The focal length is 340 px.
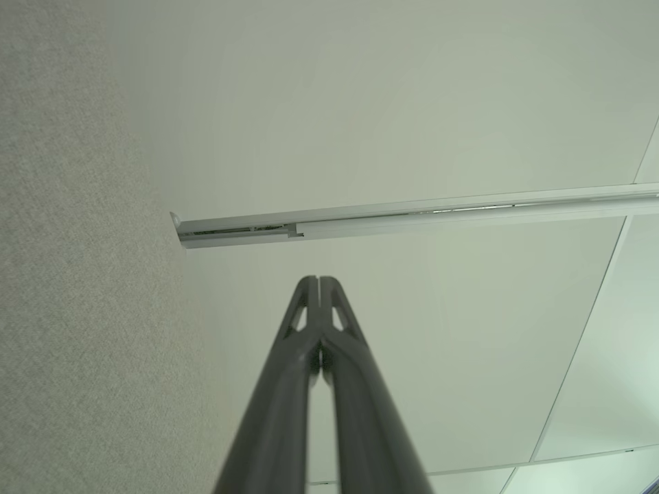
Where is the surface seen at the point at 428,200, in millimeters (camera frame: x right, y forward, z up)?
(219, 745, 102)

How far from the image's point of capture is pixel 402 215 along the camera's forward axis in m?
0.761

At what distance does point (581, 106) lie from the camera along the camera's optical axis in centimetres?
67.7

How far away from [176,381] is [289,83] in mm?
523

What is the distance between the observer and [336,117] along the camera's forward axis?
0.651 m

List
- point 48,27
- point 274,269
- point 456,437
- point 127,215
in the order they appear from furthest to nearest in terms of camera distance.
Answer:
point 456,437 > point 274,269 > point 127,215 > point 48,27

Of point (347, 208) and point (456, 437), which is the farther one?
point (456, 437)

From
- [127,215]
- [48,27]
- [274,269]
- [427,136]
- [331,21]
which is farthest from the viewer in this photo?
[274,269]

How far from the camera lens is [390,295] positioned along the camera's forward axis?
84.6 centimetres

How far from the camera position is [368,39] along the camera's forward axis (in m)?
0.594

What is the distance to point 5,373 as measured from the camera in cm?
15.3

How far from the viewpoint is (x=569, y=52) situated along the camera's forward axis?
629 mm

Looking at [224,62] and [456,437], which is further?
[456,437]

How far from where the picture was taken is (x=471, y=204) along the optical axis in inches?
29.79

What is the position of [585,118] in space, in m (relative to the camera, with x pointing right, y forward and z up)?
(0.528, 0.689, 0.266)

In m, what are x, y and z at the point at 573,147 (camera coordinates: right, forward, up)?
(0.522, 0.716, 0.212)

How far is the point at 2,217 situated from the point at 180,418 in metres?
0.250

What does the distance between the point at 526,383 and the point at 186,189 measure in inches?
45.04

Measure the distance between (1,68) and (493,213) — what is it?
2.632 feet

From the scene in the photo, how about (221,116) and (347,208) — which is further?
(347,208)

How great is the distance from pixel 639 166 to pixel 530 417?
885mm

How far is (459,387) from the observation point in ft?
3.404

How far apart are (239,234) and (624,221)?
91.4 centimetres
